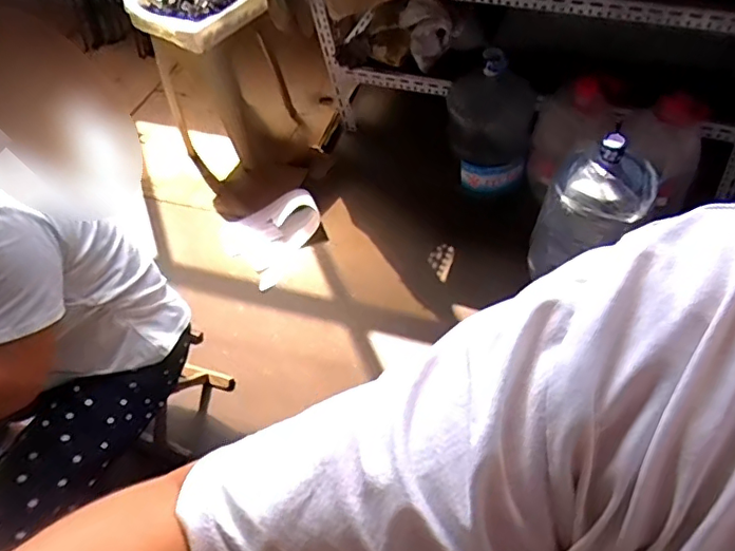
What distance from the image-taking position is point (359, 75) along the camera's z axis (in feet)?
6.676

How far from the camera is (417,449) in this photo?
0.177 metres

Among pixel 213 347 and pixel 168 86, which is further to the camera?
pixel 168 86

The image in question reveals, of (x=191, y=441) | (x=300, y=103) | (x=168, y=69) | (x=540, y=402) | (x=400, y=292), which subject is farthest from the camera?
(x=300, y=103)

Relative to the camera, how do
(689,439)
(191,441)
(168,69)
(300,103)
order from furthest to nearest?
(300,103) → (168,69) → (191,441) → (689,439)

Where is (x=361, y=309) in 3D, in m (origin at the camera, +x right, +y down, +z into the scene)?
(-0.015, 0.099, 1.695)

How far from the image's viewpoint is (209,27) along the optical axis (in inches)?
67.48

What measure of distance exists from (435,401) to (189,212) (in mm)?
1936

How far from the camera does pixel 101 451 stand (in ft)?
3.592

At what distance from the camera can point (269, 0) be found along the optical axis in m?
1.845

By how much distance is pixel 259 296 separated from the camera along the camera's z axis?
1806mm

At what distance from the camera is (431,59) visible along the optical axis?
1.902 metres

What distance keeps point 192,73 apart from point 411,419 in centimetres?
204.6

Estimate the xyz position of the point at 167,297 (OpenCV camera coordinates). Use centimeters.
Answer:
(-42.4, 4.6, 129.1)

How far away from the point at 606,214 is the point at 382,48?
96.5 cm

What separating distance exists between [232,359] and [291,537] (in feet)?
4.861

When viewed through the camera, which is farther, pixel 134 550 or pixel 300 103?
pixel 300 103

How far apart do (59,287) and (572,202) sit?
110.0cm

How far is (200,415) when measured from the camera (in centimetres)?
156.6

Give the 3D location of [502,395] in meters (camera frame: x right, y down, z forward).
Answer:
(0.037, 0.033, 0.160)

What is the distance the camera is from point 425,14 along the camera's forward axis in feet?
5.967

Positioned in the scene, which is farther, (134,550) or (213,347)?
(213,347)

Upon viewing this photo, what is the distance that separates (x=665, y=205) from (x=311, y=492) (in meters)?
1.783
